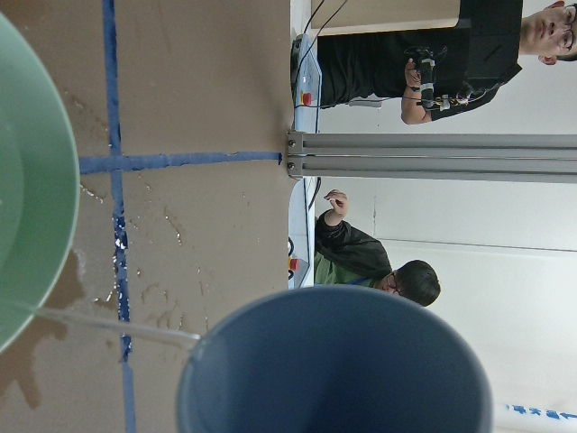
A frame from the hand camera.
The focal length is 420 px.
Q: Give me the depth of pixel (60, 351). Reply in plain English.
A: Approximately 0.220 meters.
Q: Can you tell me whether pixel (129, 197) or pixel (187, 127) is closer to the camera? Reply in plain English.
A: That would be pixel (129, 197).
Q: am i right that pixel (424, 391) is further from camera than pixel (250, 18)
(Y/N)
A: N
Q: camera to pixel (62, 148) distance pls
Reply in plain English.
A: It's about 0.161 meters away.
